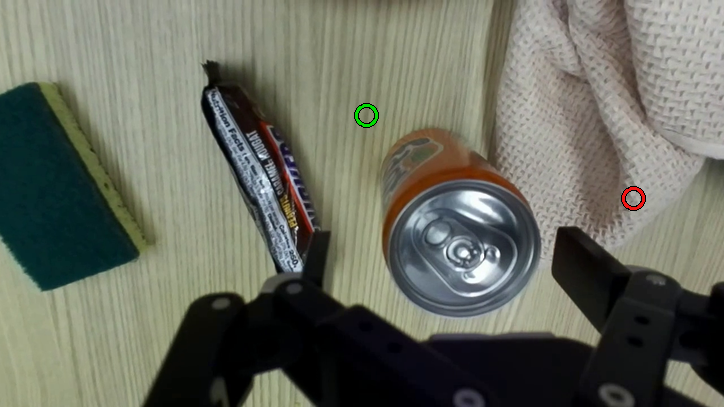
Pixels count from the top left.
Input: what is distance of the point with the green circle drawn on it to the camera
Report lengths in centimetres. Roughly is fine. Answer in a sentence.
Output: The camera is 23cm from the point with the green circle drawn on it.
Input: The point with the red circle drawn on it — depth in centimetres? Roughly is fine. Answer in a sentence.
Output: It's roughly 19cm from the lens.
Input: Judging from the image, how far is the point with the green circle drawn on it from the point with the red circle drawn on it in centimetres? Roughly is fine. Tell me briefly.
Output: Best guess: 14cm.
